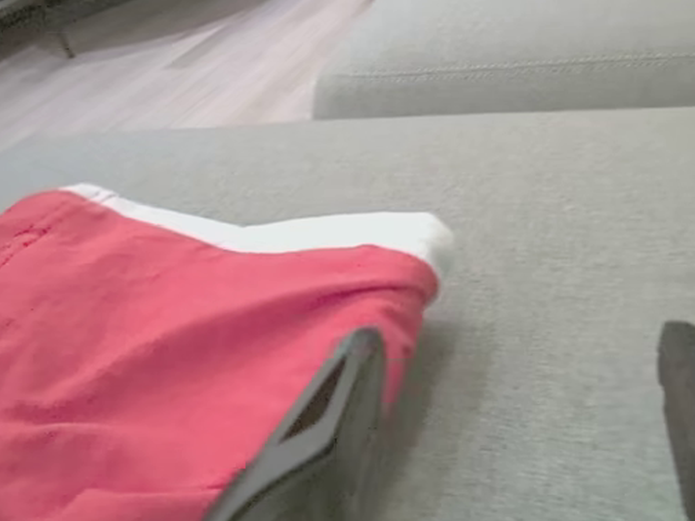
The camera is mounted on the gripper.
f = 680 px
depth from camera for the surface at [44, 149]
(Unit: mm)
608

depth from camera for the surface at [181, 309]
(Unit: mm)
235

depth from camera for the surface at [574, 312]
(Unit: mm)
244

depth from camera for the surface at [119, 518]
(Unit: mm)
176

